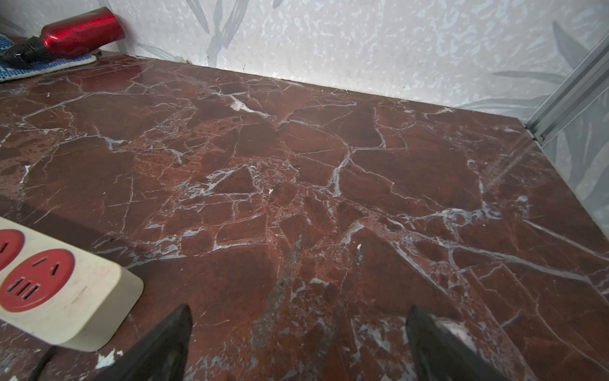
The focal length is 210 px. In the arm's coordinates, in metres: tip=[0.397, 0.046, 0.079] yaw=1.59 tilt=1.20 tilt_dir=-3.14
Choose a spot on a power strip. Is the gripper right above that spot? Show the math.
Power strip: pixel (68, 295)
Spot straight below the gripper: (293, 344)
Gap right in the image ~ -0.142 m
Gap up in the image ~ 0.017 m
Image right, in the arm's axes = (cos(yaw), sin(yaw)) = (cos(1.59), sin(1.59)) = (-0.019, 1.000)
Image up, in the arm's axes = (-sin(yaw), cos(yaw)) = (-1.000, -0.019)
Move = gap right * image right + gap up * image up = -0.142 * (-0.019, 1.000) + 0.017 * (-1.000, -0.019) = (-0.014, -0.142) m
Goal = tip + move = (0.397, 0.046) + (-0.014, -0.142) = (0.383, -0.096) m
Length of the move = sqrt((-0.014)**2 + (-0.142)**2) = 0.143 m
Lined up (within 0.02 m)? 0.143 >= 0.02, so no
